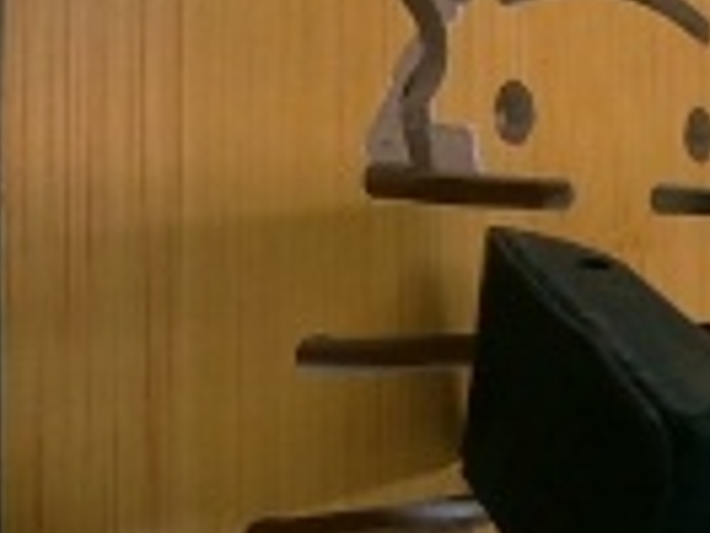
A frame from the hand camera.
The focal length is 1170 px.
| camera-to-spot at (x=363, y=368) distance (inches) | 4 |
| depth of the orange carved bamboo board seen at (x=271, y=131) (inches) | 4 |
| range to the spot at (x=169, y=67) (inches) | 3 |
